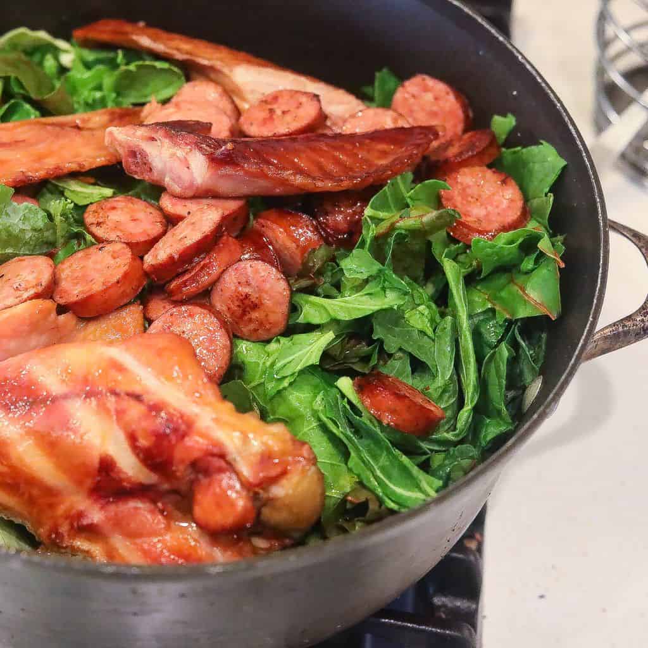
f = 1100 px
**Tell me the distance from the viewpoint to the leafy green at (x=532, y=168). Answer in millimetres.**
450 mm

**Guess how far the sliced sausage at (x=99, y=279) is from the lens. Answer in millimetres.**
401 mm

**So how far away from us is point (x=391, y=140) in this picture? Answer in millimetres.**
441 mm

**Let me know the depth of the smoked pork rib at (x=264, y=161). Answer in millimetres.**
422 mm

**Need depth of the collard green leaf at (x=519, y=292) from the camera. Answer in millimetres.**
416 mm

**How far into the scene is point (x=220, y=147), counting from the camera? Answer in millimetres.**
417 mm

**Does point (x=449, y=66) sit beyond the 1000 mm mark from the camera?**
no

